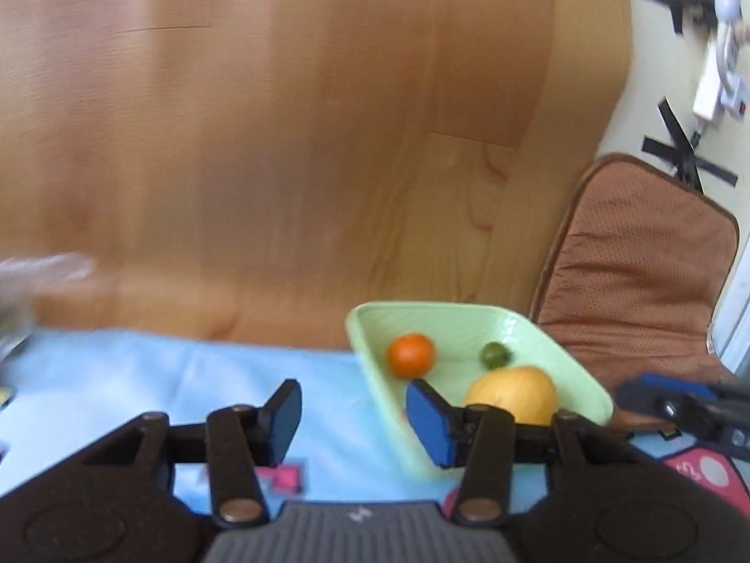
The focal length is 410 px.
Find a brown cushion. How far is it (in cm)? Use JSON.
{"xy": [641, 258], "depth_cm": 38.3}
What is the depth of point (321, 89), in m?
0.282
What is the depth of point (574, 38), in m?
0.260
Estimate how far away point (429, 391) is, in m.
0.137
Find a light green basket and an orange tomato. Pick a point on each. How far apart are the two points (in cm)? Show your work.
Light green basket: pixel (460, 329), depth ~ 36.6 cm
Orange tomato: pixel (411, 353), depth ~ 31.8 cm
Difference in the image plane ~ 5.4 cm
Depth difference = 36.6 - 31.8 = 4.8 cm
Distance = sqrt(difference in the image plane**2 + depth difference**2) = sqrt(5.4**2 + 4.8**2) = 7.2 cm
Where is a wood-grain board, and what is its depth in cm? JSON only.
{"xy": [279, 125], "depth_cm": 29.6}
